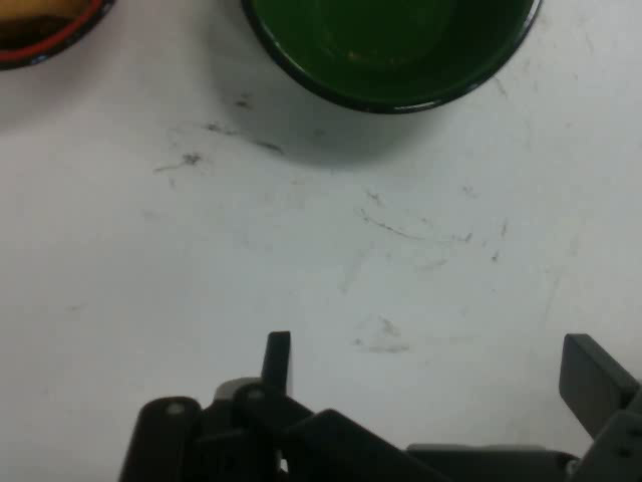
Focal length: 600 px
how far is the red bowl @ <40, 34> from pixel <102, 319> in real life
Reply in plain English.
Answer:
Roughly 6.4 in.
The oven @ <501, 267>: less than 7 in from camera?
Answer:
This image doesn't seem to have an oven in it.
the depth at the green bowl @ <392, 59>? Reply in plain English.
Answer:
Roughly 13.9 in from the viewpoint.
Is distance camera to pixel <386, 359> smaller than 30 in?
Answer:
Yes.
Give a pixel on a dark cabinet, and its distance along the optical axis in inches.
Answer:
I can't see the dark cabinet here.
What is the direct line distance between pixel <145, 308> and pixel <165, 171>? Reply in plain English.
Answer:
Around 3.3 in.
